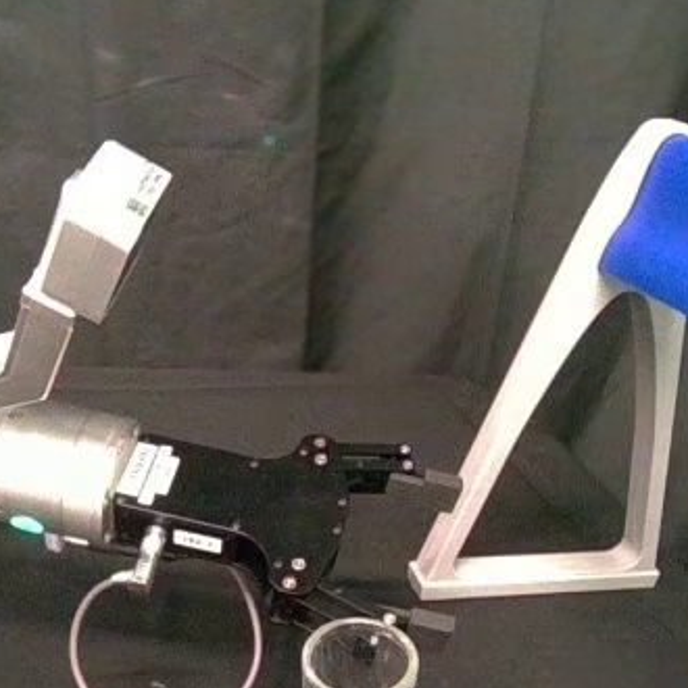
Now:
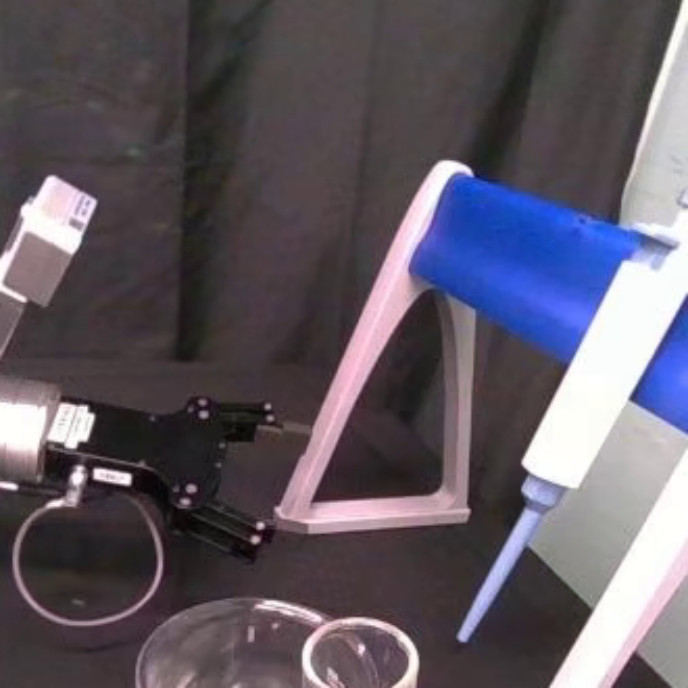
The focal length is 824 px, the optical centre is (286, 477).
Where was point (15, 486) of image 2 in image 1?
[86, 542]
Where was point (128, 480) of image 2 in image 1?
[217, 547]
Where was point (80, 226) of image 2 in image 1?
[143, 210]
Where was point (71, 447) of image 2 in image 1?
[146, 502]
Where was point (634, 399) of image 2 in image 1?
out of view
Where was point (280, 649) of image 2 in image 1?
out of view
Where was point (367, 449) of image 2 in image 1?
[529, 487]
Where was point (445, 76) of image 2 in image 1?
[636, 29]
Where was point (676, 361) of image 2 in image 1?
out of view
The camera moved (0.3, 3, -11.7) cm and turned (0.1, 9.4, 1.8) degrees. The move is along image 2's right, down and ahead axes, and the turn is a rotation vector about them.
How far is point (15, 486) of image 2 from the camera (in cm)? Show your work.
Same point in image 1: (86, 542)
Lens distortion: small
Without the rotation = (86, 542) rotated by (-0.1, -9.4, -1.8) degrees = (-62, 556)
Parallax in x = -62 − 15 = -77 px
Pixels from centre = -62 − 286 = -348 px
Depth = (focal length × move right − pixels from centre × move ahead) ÷ parallax = (824 × 0.3 − (-348) × (-11.7)) ÷ (-77) = (247.2 − 4071.6) ÷ (-77) = -3824.4 ÷ (-77) = 49.7 cm
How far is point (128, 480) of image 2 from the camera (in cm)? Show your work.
Same point in image 1: (217, 547)
Lens distortion: small
Without the rotation = (217, 547) rotated by (-0.1, -9.4, -1.8) degrees = (80, 555)
Parallax in y = 555 − 480 = 75 px
Pixels from centre = 555 − 477 = 78 px
Depth = (focal length × move down − pixels from centre × move ahead) ÷ parallax = (824 × 3 − 78 × (-11.7)) ÷ 75 = (2472 − (-912.6)) ÷ 75 = 3384.6 ÷ 75 = 45.1 cm
